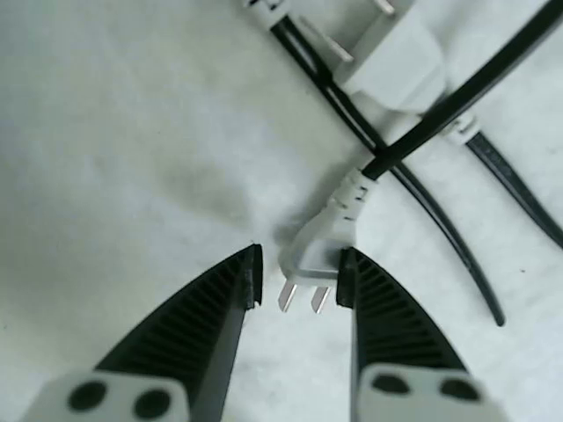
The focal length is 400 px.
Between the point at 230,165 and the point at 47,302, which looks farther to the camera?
the point at 47,302

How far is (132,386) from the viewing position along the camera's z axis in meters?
0.071

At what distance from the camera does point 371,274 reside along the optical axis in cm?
11.4

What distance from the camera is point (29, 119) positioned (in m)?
0.104

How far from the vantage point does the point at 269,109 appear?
101 millimetres

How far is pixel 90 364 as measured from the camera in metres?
0.163

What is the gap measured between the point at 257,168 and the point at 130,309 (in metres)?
0.076

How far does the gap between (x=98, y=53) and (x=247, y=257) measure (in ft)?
0.218

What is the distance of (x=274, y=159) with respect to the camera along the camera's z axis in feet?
0.357

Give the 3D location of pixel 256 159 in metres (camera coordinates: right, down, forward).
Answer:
(-0.009, -0.014, 0.109)

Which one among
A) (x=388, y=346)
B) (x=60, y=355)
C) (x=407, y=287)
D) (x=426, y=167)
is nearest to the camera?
(x=388, y=346)

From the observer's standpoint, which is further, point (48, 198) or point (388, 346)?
point (48, 198)

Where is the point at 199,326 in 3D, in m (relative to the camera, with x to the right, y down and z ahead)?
(-0.021, 0.027, 0.093)

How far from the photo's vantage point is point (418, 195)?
0.112 meters

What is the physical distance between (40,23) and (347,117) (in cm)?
7.5

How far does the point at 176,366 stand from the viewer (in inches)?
3.24

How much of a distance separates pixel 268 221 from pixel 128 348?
0.052 metres

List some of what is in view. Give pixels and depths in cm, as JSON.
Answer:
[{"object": "small white plug", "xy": [321, 247], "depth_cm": 12.2}]
